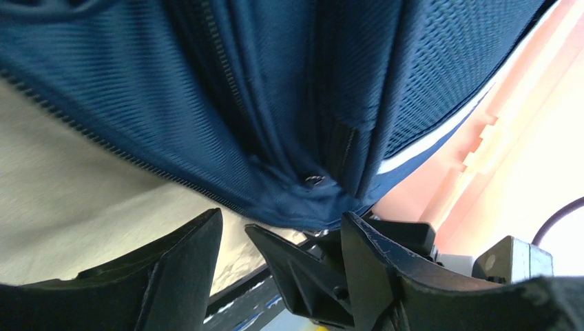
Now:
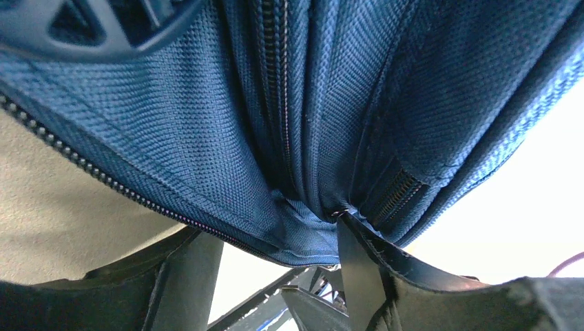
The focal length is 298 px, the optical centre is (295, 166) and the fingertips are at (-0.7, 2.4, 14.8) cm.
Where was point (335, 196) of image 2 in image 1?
[304, 161]
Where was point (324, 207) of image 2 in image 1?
[297, 172]
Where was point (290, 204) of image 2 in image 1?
[269, 169]
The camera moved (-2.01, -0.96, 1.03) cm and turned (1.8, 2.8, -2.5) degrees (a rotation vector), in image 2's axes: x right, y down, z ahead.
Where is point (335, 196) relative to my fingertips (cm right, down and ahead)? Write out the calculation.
Match in image 1: (304, 161)
Lens distortion: small
Corrected for the turn = (304, 161) rotated by (-1.8, -2.8, 2.5) degrees = (289, 170)
Shift in x = 289 − 335 = -46 px
Pixels from centre = 289 − 295 = -6 px
Depth = (focal length × move right − pixels from centre × move ahead) / shift = (298 × (-2.01) − (-6) × 1.03) / (-46) = (-598.98 − (-6.18)) / (-46) = -592.8 / (-46) = 12.9 cm
Right of the camera = (x − centre x) × depth / focal length = (335 − 295) × 12.9 / 298 = 1.7 cm
Down from the camera = (y − centre y) × depth / focal length = (196 − 166) × 12.9 / 298 = 1.3 cm
From the fingertips = (right, down, depth) − fingertips = (1.7, 1.3, 12.9) − (-0.7, 2.4, 14.8) = (2.4, -1.1, -1.9) cm
If I closed now, would that point be between the fingertips? no
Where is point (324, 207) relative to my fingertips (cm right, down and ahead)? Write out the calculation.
Match in image 1: (297, 172)
Lens distortion: small
Corrected for the turn = (297, 172) rotated by (-1.8, -2.8, 2.5) degrees = (282, 181)
Shift in x = 282 − 324 = -42 px
Pixels from centre = 282 − 295 = -13 px
Depth = (focal length × move right − pixels from centre × move ahead) / shift = (298 × (-2.01) − (-13) × 1.03) / (-42) = (-598.98 − (-13.39)) / (-42) = -585.59 / (-42) = 13.9 cm
Right of the camera = (x − centre x) × depth / focal length = (324 − 295) × 13.9 / 298 = 1.4 cm
Down from the camera = (y − centre y) × depth / focal length = (207 − 166) × 13.9 / 298 = 1.9 cm
From the fingertips = (right, down, depth) − fingertips = (1.4, 1.9, 13.9) − (-0.7, 2.4, 14.8) = (2.1, -0.5, -0.9) cm
If I closed now, would that point be between the fingertips? maybe
